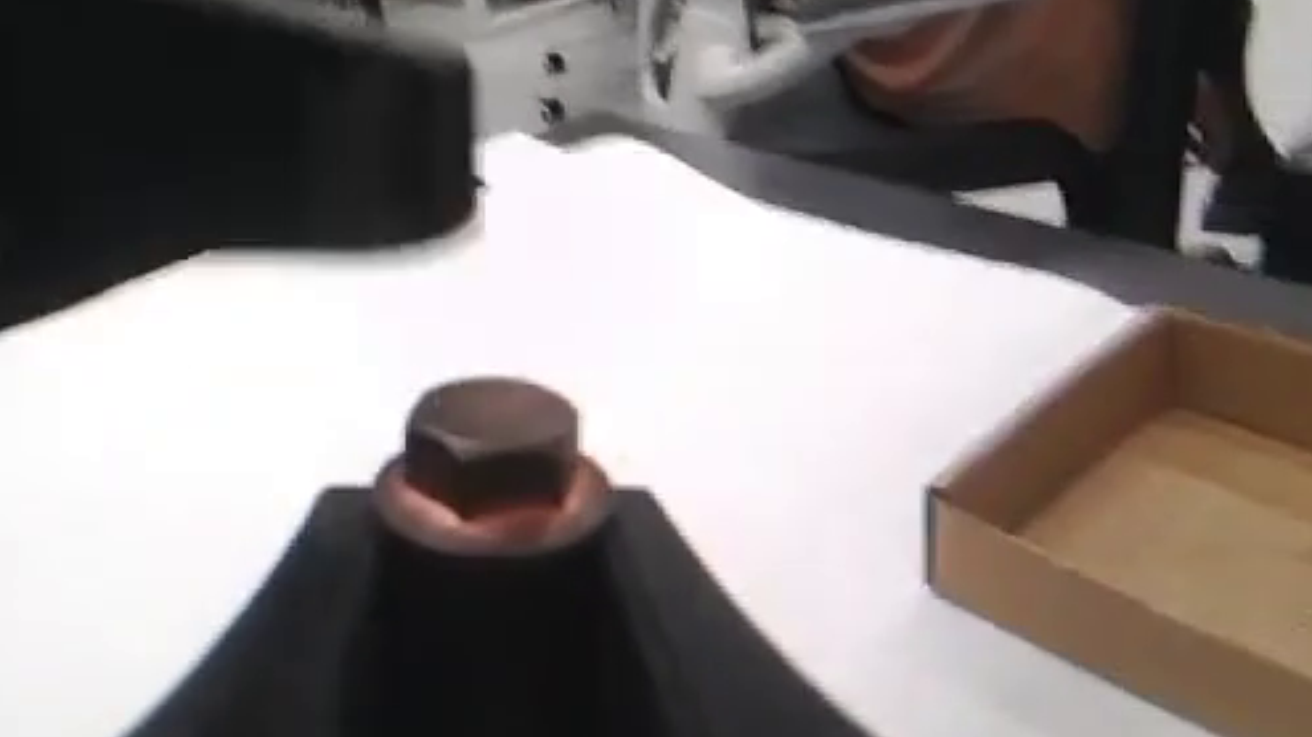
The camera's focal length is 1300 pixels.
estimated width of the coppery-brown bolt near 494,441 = 0.015 m
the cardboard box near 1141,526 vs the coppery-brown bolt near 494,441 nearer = the coppery-brown bolt
